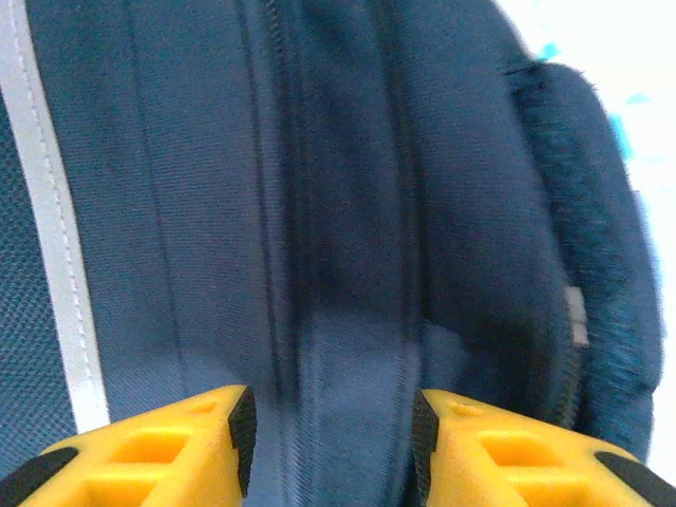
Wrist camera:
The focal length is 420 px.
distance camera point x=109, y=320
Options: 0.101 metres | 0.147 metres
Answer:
0.101 metres
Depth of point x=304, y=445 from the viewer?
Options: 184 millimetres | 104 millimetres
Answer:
104 millimetres
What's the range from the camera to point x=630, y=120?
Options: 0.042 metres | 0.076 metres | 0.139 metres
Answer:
0.139 metres
